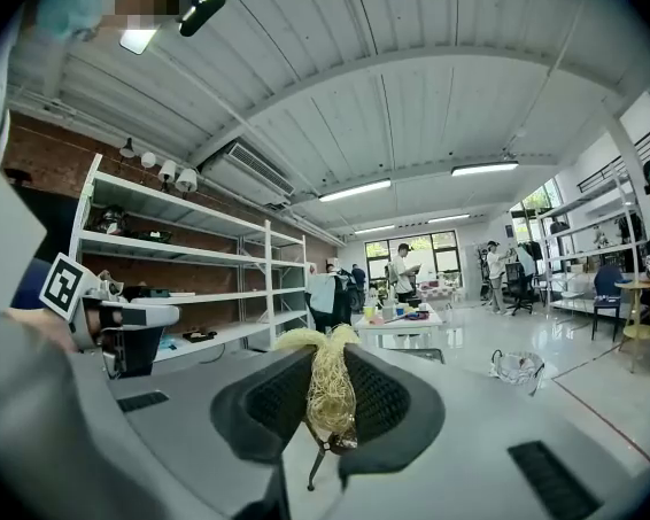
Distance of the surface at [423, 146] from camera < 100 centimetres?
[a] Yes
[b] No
[b] No
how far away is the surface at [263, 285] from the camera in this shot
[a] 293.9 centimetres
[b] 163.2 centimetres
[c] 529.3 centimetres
[a] 293.9 centimetres
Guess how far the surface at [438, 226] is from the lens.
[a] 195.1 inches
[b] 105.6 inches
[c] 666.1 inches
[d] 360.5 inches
[a] 195.1 inches
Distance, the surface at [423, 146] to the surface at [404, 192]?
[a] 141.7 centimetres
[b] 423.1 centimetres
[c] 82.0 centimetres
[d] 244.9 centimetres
[a] 141.7 centimetres
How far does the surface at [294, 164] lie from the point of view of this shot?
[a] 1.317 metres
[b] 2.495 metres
[b] 2.495 metres
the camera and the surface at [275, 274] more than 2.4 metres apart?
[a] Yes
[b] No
[a] Yes
